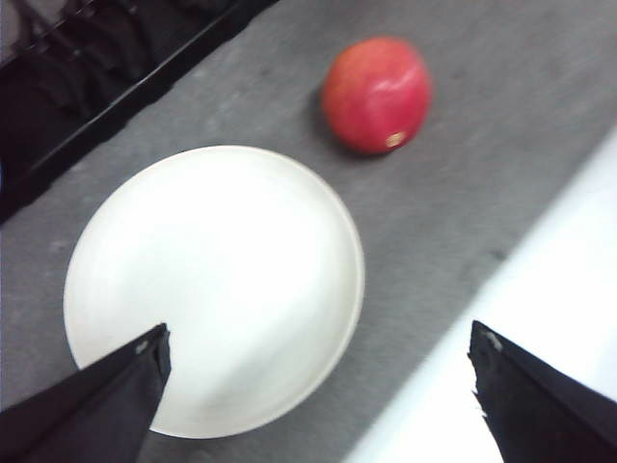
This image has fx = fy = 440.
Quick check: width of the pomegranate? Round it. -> 8 cm
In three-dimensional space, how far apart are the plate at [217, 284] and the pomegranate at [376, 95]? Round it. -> 18 cm
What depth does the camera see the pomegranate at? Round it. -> 30 cm
